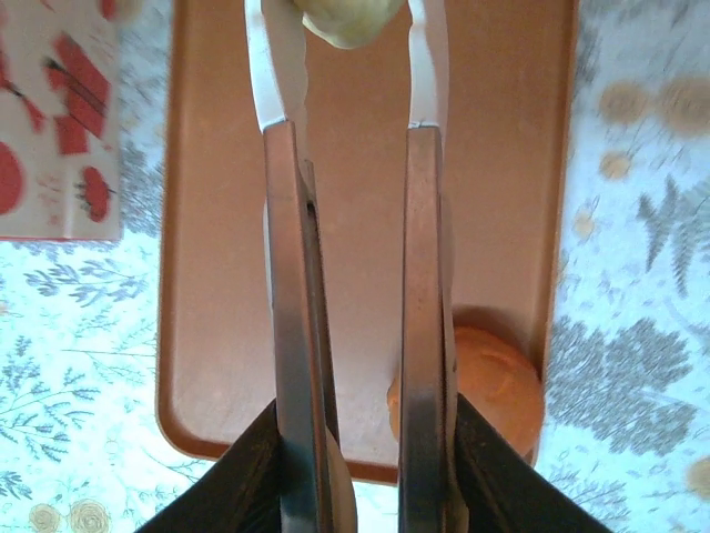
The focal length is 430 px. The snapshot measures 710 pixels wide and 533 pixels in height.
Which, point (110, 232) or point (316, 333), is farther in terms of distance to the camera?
point (110, 232)

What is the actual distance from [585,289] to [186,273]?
27.7cm

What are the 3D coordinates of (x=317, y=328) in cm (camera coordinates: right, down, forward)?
(-0.8, 1.1, 8.4)

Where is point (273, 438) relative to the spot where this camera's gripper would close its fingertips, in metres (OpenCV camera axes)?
(-0.016, -0.004, -0.023)

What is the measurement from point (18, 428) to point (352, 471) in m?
0.274

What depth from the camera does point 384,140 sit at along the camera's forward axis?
0.292 metres

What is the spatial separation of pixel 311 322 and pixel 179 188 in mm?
268

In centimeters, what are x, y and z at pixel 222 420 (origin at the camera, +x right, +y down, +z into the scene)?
(-9.9, 11.1, 31.8)

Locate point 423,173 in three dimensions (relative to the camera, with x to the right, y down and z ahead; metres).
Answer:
(0.014, -0.020, 0.088)

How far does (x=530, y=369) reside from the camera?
26.2cm

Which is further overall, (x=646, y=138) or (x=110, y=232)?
(x=110, y=232)

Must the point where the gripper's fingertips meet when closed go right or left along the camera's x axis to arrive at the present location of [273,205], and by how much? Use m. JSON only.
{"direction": "left", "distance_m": 0.019}

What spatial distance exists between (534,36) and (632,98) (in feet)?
0.245

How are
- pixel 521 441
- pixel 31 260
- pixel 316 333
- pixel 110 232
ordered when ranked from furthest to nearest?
1. pixel 31 260
2. pixel 110 232
3. pixel 521 441
4. pixel 316 333

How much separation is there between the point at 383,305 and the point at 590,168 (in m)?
0.163

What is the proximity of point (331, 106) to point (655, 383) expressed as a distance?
0.283 metres

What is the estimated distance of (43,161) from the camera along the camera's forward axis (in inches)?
9.88

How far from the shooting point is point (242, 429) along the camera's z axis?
317 mm

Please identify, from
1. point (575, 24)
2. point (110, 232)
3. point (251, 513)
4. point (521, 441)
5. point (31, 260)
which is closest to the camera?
point (251, 513)

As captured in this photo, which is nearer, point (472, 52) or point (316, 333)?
point (316, 333)

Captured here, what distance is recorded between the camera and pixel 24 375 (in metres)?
0.343

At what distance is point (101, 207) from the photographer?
0.305m

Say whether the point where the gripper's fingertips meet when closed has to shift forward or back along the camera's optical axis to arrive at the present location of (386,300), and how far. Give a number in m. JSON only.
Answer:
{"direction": "forward", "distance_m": 0.201}

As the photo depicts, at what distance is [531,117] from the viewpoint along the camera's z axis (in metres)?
0.279

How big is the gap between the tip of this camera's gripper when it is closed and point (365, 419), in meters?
0.219

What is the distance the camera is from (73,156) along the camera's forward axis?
0.902 ft

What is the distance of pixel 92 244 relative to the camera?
330mm
